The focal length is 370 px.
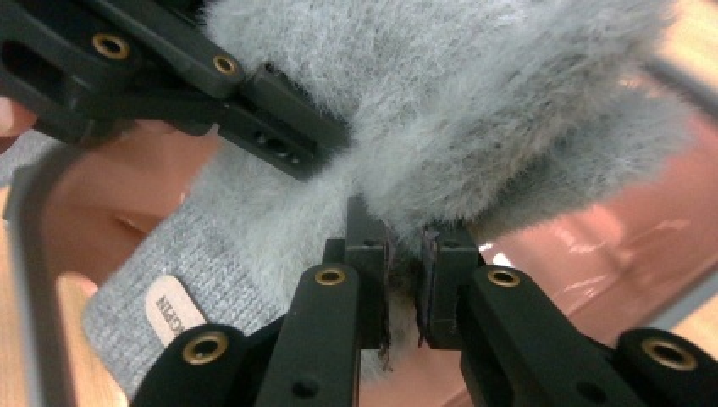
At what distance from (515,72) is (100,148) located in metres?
0.185

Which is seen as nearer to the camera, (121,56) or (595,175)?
(121,56)

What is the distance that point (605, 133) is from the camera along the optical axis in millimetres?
92

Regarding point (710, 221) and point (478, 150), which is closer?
point (478, 150)

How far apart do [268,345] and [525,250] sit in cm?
17.6

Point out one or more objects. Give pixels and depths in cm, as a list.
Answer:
- box (593, 246): 20.0 cm
- garment (473, 109): 7.5 cm

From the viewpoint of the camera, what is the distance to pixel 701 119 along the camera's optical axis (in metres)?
0.148

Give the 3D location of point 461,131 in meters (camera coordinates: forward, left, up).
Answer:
(0.077, -0.022, 0.015)

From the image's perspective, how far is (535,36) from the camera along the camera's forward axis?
2.77 inches

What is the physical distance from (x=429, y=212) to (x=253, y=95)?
50 mm

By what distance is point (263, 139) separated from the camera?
96 mm

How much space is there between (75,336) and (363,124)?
0.453 feet

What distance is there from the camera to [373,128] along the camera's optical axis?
0.314 feet

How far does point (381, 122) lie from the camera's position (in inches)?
3.73

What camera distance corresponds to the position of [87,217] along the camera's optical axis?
0.587 feet

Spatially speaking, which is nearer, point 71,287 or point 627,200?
point 71,287

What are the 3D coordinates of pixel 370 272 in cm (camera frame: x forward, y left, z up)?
(7.7, -0.3, -1.4)

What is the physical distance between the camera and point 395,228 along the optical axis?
9.1 cm
